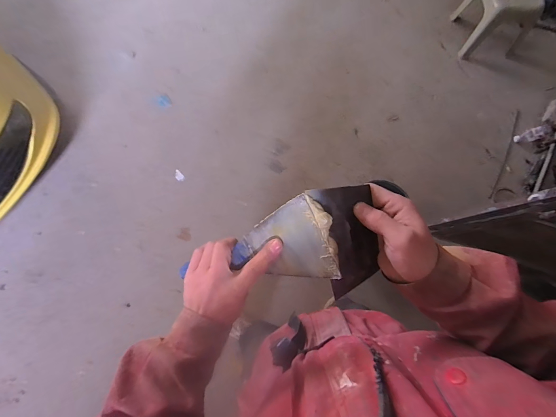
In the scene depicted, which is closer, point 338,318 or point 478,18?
point 338,318

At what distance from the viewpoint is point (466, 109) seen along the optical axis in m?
1.71

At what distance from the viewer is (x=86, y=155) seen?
5.112 feet

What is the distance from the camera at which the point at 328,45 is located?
1735 millimetres

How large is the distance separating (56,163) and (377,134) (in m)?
1.74

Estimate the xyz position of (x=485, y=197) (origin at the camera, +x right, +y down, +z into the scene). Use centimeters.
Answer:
(116.1, -5.8, 160.2)

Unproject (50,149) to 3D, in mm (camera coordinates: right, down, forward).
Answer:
(-1057, -275, 1396)

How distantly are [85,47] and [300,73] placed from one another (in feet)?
4.15

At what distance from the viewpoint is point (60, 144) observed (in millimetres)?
1545

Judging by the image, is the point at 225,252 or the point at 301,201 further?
the point at 225,252

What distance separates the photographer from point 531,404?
0.737 ft

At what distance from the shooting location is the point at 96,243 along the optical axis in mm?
1476

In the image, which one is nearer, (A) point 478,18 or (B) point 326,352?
(B) point 326,352

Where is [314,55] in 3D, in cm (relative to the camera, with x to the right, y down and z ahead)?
(22.0, -91.1, 175.2)

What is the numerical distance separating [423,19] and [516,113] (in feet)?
2.60

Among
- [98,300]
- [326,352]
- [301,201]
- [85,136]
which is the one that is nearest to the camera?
[301,201]

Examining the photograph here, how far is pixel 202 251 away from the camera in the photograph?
14.38 inches

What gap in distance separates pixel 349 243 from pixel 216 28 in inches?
74.75

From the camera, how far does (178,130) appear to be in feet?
5.39

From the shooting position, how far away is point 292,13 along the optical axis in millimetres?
1758

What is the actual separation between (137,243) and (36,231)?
1.597ft

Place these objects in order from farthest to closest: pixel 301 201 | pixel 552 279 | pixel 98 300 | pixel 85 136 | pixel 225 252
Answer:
pixel 85 136 > pixel 98 300 > pixel 552 279 > pixel 225 252 > pixel 301 201

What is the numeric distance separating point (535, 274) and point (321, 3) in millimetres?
1783
